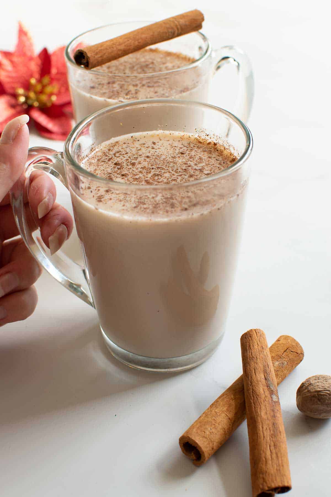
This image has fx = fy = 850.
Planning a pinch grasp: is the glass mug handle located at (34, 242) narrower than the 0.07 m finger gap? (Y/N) Y
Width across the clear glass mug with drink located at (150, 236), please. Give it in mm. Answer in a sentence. The width across the clear glass mug with drink located at (150, 236) works out to 95 mm.
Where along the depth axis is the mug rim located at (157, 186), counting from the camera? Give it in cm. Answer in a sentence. The depth of the mug rim located at (157, 186) is 34.1 cm.
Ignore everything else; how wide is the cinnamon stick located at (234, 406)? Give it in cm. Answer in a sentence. To grasp the cinnamon stick located at (234, 406), the gripper must open about 1.4 cm.
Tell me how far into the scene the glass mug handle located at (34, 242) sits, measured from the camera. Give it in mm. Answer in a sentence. In camera coordinates, the glass mug handle located at (34, 242) has a depth of 410 mm.
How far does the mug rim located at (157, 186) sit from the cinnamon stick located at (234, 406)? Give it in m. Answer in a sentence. The straight-line distance between the cinnamon stick located at (234, 406) and the mug rim located at (157, 186) is 0.103 m.
